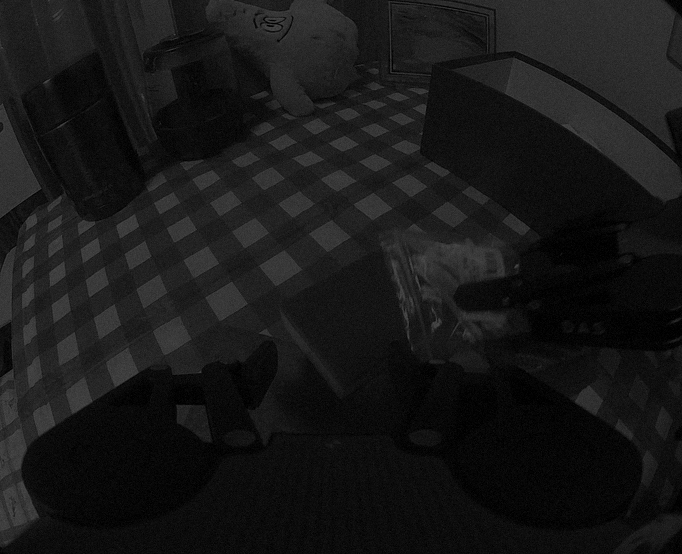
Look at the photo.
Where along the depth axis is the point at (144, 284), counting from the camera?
Approximately 0.259 m.

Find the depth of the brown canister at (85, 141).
0.247 m from the camera.

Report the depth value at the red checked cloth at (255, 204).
Looks like 0.314 m.

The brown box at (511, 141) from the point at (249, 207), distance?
Straight line: 0.267 m.

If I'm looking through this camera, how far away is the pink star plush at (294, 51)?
Around 0.350 m.

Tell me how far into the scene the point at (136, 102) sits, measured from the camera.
I'd say 0.914 m.

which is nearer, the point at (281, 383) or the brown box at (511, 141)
The point at (281, 383), it seems.

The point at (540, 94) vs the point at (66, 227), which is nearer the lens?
The point at (66, 227) is closer to the camera.

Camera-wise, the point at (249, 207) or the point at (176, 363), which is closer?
It's the point at (176, 363).

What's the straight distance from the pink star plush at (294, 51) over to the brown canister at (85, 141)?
I'd say 0.285 m.

